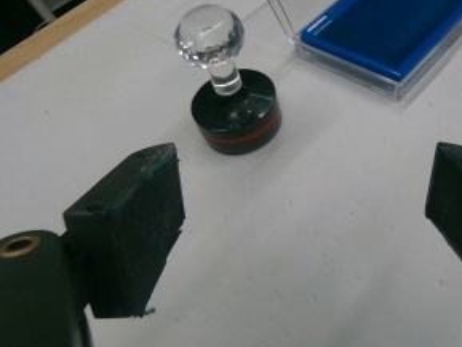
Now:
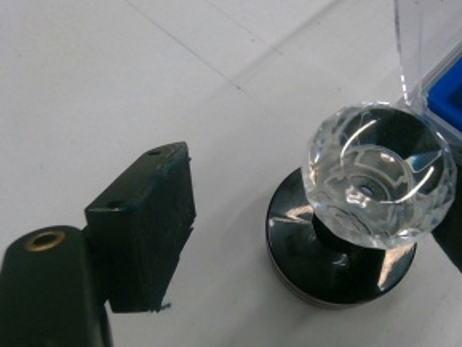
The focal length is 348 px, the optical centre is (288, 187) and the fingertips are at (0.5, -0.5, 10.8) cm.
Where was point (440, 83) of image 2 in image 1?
[311, 27]
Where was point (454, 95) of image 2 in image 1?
[321, 32]
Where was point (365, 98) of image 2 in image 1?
[276, 52]
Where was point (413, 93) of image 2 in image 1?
[297, 38]
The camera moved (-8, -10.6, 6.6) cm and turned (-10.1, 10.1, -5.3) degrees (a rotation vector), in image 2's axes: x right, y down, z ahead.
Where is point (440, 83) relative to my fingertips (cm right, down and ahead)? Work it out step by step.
In image 1: (311, 27)
Lens distortion: small
With the camera's turn undone = (311, 27) rotated by (10.1, -10.1, 5.3) degrees = (268, -55)
Parallax in x = 268 - 440 = -172 px
Pixels from centre = 268 - 288 = -20 px
Depth = (focal length * move right - pixels from centre * move ahead) / parallax = (348 * (-8) - (-20) * 6.6) / (-172) = (-2784 - (-132)) / (-172) = -2652 / (-172) = 15.4 cm
Right of the camera = (x - centre x) * depth / focal length = (440 - 288) * 15.4 / 348 = 6.7 cm
Down from the camera = (y - centre y) * depth / focal length = (83 - 187) * 15.4 / 348 = -4.6 cm
From the fingertips = (right, down, depth) - fingertips = (6.7, -4.6, 15.4) - (0.5, -0.5, 10.8) = (6.2, -4.1, 4.6) cm
Between the fingers? no
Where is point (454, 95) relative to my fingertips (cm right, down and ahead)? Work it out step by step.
In image 1: (321, 32)
Lens distortion: small
With the camera's turn undone = (321, 32) rotated by (10.1, -10.1, 5.3) degrees = (278, -46)
Parallax in x = 278 - 454 = -176 px
Pixels from centre = 278 - 288 = -10 px
Depth = (focal length * move right - pixels from centre * move ahead) / parallax = (348 * (-8) - (-10) * 6.6) / (-176) = (-2784 - (-66)) / (-176) = -2718 / (-176) = 15.4 cm
Right of the camera = (x - centre x) * depth / focal length = (454 - 288) * 15.4 / 348 = 7.3 cm
Down from the camera = (y - centre y) * depth / focal length = (95 - 187) * 15.4 / 348 = -4.1 cm
From the fingertips = (right, down, depth) - fingertips = (7.3, -4.1, 15.4) - (0.5, -0.5, 10.8) = (6.8, -3.6, 4.6) cm
Between the fingers? no
